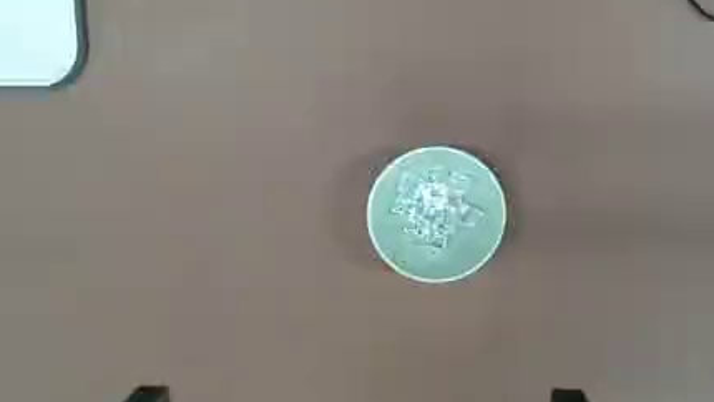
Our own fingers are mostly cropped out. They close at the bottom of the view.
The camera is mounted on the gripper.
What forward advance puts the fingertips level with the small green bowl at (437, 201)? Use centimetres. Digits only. 42.0
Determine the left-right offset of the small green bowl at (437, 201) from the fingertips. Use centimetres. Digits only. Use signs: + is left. -3.6
